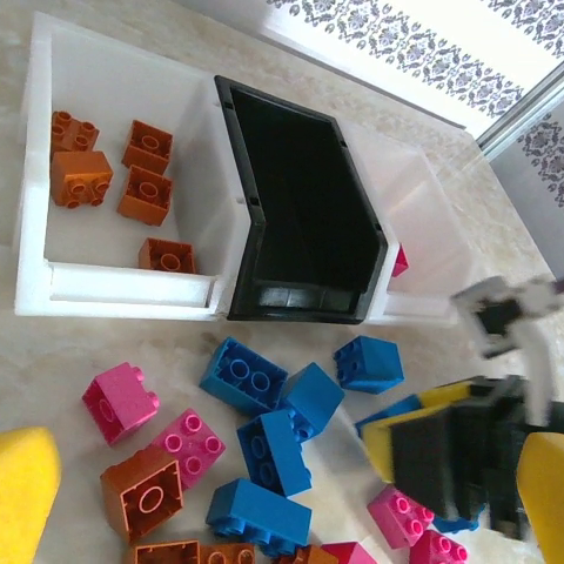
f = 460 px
Query: What horizontal direction, left or right, takes the blue brick located at [273, 452] to the glossy orange-brown lego located at [142, 492] in this picture?
Result: left
Query: In the picture, do the jaws of the gripper sit to the left or to the right of the blue lego located at [249, 511]?
Result: right
Query: the spot where the blue lego located at [249, 511] is: what camera-relative move (left/right, up/down, forward/back) gets the blocky pink plastic lego located at [116, 398] there? Measure in inches. Positive means right and down and forward.
Result: +2.6, +2.4, +0.2
Query: Does moving the gripper forward 1.4 inches result in the fingertips passing the glossy orange-brown lego located at [142, 492]?
Result: no
Query: Looking from the glossy orange-brown lego located at [142, 492] in the image, is the blocky pink plastic lego located at [116, 398] up or down?
Result: up
